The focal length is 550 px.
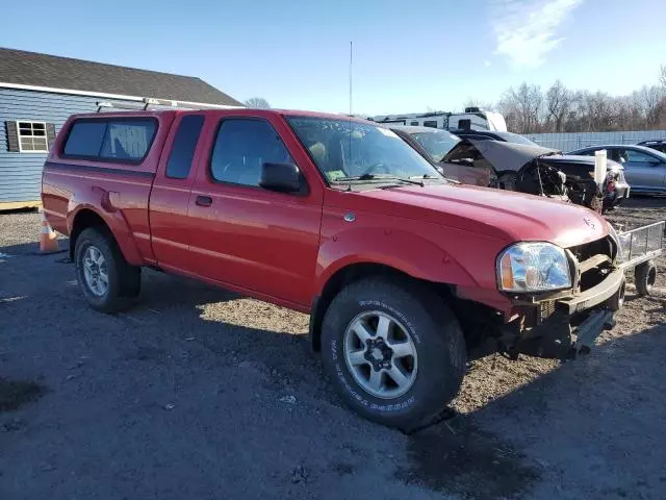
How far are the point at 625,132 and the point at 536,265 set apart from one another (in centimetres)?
4180

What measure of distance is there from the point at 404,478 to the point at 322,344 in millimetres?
1088

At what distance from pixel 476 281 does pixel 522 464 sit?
3.38 feet

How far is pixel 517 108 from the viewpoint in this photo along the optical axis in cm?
7769

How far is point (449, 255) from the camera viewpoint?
120 inches

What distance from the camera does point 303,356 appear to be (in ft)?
14.8

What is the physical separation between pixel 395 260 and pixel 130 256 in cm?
309

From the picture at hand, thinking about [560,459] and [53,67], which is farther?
[53,67]

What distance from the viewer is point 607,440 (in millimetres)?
3209

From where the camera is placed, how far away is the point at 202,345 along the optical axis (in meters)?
4.73

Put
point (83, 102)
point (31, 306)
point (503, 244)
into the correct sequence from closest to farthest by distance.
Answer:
1. point (503, 244)
2. point (31, 306)
3. point (83, 102)

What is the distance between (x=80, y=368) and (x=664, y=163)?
1591cm

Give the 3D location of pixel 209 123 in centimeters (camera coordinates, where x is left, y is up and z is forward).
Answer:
(102, 104, 451)

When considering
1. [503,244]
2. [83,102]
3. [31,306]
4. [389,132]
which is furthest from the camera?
[83,102]

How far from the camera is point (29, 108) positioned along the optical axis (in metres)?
15.0

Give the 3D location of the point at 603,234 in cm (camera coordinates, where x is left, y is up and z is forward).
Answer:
(-181, 10, 366)

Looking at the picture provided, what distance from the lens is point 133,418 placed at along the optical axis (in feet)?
11.3

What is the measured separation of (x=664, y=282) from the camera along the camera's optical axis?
661 centimetres

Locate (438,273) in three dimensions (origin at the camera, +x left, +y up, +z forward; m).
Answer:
(-0.59, -0.13, 3.04)

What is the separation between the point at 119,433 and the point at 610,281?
128 inches

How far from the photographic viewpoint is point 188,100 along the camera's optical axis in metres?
20.5

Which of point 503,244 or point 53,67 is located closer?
point 503,244
